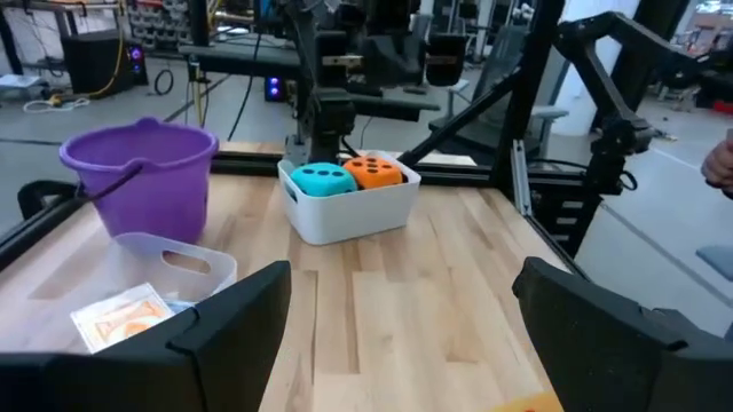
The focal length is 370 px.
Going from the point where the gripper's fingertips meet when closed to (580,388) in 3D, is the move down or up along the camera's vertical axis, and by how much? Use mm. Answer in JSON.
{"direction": "down", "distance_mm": 19}

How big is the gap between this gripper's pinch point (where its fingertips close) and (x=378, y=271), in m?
0.39

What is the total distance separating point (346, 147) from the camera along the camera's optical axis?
72.9 centimetres

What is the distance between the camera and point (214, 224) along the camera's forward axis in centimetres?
54.6

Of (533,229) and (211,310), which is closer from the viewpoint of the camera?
(211,310)

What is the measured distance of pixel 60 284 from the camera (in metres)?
0.41

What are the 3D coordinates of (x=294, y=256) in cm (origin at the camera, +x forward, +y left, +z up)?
(49.9, 10.0, -6.3)

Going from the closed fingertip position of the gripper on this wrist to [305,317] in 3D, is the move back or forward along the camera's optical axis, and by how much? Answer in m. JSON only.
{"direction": "forward", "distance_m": 0.296}

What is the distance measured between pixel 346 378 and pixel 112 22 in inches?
212.79

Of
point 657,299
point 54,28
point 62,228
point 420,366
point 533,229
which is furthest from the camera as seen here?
point 54,28

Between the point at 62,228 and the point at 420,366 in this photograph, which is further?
the point at 62,228

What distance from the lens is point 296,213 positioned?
0.53 metres

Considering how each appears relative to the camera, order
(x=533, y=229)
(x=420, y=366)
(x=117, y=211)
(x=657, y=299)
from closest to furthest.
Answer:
(x=420, y=366) → (x=117, y=211) → (x=533, y=229) → (x=657, y=299)

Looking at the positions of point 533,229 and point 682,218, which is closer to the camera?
point 533,229

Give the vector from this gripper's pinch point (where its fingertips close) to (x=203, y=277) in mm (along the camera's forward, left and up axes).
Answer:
(268, 180, -50)

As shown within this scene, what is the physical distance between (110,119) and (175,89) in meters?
1.11

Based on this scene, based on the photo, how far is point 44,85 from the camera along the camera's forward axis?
12.514ft

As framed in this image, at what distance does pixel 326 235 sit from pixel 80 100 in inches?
176.52

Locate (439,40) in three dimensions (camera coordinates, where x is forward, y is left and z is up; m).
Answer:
(0.459, -0.086, 0.210)

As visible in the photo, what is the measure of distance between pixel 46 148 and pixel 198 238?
3.19 meters

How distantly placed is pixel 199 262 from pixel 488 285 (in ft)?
1.15

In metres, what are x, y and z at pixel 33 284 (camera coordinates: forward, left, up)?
(0.408, 0.373, -0.083)

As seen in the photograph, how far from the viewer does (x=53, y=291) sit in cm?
40.2

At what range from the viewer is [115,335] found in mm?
309

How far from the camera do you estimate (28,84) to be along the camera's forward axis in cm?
369.9

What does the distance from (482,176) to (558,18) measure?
1.000ft

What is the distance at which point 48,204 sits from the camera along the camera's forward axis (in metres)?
0.53
